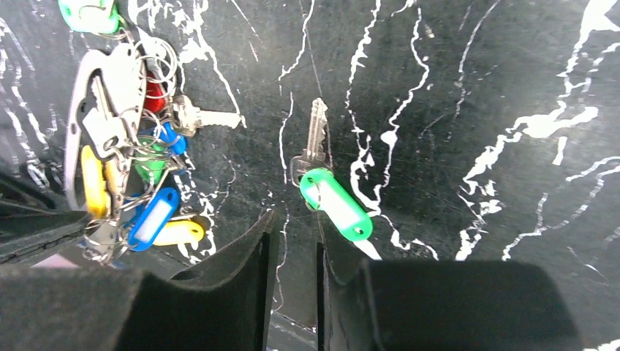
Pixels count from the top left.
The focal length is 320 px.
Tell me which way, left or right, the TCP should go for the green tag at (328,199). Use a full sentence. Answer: For alignment with the green tag at (328,199), the direction of travel is right.
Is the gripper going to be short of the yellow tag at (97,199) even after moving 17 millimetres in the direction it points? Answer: Yes.
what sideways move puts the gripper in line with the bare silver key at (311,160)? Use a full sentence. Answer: The horizontal offset in the image from the tool tip to the bare silver key at (311,160) is 9 millimetres to the right.
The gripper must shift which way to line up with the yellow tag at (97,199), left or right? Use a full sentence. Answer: To reach the yellow tag at (97,199), the hand has to go left.
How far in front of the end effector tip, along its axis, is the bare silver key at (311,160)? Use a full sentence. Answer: Ignoring sideways offset, the bare silver key at (311,160) is ahead of the fingertips along the tool axis by 31 millimetres.
